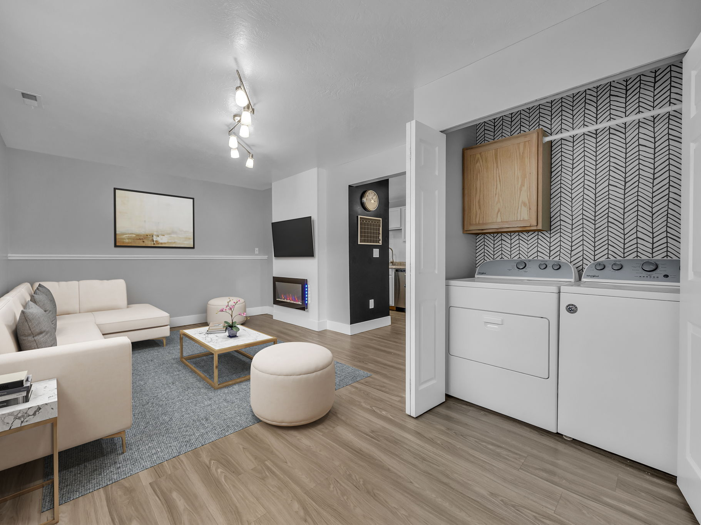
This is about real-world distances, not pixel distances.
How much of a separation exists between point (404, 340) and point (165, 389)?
2.77 m

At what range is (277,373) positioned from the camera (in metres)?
2.00

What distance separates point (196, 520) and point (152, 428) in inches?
36.8

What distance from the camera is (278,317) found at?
18.0 ft

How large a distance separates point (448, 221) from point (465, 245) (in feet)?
1.18

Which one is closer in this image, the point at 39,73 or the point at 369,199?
the point at 39,73

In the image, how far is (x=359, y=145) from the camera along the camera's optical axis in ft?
12.1

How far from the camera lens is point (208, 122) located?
297cm

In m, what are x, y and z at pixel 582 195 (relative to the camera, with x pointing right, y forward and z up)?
(1.70, 2.38, 0.49)

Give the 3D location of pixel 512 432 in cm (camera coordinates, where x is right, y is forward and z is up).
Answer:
(102, 204, -108)

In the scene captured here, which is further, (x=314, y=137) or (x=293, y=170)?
(x=293, y=170)

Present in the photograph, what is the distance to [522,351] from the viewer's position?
83.4 inches

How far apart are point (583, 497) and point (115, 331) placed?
13.7 ft

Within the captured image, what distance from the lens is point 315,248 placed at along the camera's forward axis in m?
4.69

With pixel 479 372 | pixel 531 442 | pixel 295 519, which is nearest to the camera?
pixel 295 519

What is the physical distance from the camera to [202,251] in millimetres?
5238

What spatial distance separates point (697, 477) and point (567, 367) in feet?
2.16

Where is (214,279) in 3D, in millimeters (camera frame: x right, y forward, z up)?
(-2380, 5385, -303)

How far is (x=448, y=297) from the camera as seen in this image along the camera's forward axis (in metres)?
2.49

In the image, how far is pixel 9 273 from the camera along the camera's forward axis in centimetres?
359

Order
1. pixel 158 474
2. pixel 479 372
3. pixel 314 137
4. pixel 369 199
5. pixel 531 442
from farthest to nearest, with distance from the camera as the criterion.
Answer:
pixel 369 199, pixel 314 137, pixel 479 372, pixel 531 442, pixel 158 474

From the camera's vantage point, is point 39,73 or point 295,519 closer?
point 295,519

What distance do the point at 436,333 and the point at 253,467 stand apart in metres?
1.47
